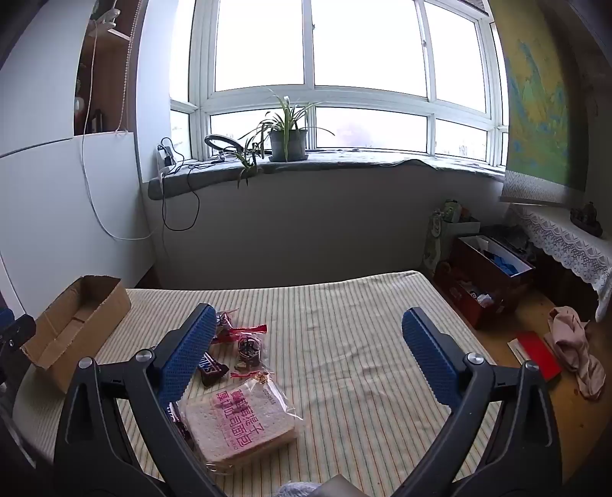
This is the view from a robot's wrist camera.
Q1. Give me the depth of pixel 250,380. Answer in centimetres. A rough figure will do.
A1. 22 centimetres

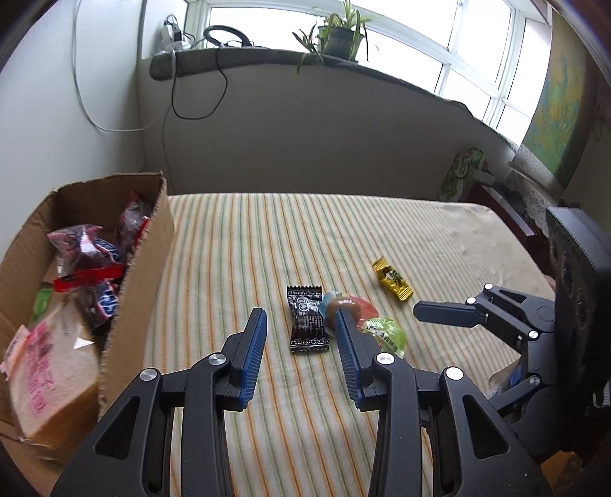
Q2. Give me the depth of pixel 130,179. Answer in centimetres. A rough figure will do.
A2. 17 centimetres

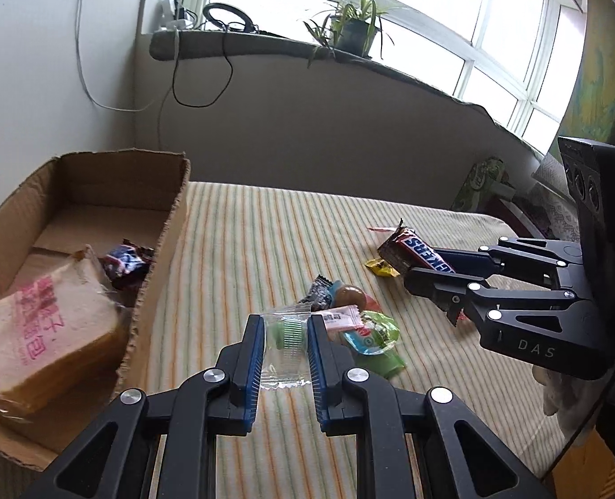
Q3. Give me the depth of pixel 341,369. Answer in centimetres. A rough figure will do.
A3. 8 centimetres

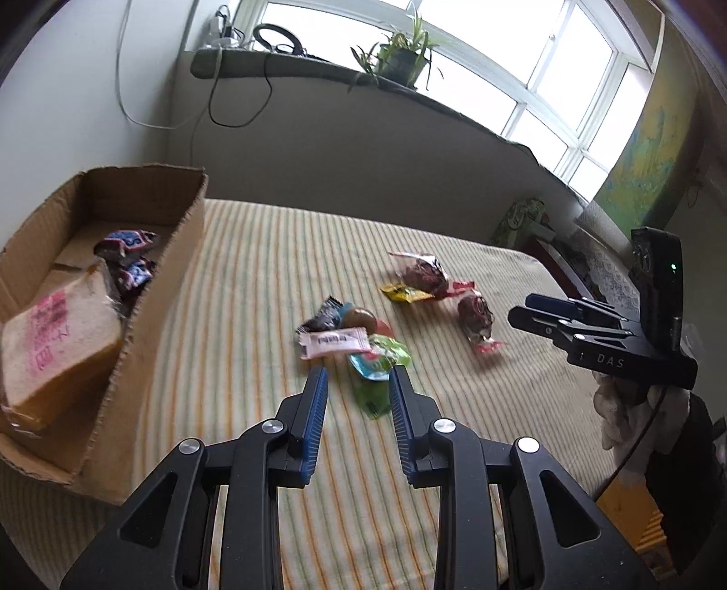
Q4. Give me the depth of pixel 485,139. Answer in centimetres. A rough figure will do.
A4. 66 centimetres

